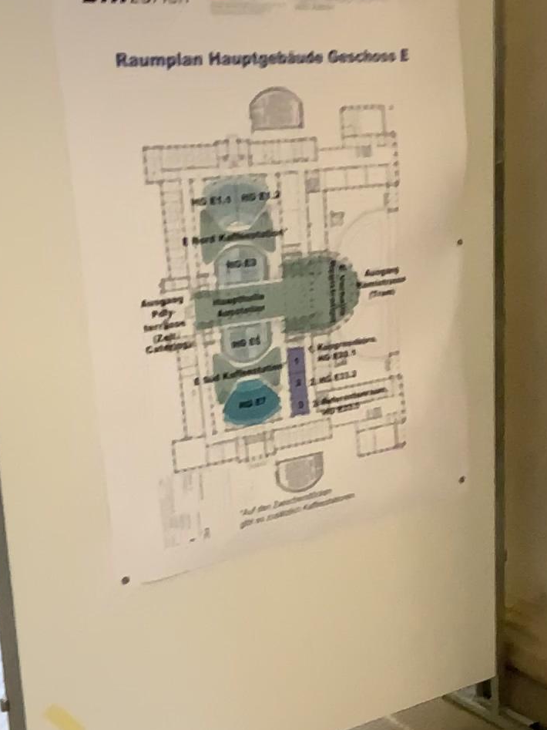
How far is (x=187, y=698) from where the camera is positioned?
258 centimetres

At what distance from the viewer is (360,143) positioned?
102 inches

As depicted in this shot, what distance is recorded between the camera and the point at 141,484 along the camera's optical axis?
96.1 inches

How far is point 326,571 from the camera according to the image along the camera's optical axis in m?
2.72

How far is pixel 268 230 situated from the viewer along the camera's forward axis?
2.50 meters

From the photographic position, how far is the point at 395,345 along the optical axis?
2.73m

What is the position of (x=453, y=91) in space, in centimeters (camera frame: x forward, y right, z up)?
(271, 39, 60)

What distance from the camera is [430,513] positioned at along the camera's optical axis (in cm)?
286

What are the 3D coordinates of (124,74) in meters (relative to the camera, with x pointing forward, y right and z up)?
(2.31, -0.27, 0.53)

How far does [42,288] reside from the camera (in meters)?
2.29

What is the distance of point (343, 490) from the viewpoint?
2.71 meters

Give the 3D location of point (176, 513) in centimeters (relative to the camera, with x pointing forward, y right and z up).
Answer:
(249, -20, -30)
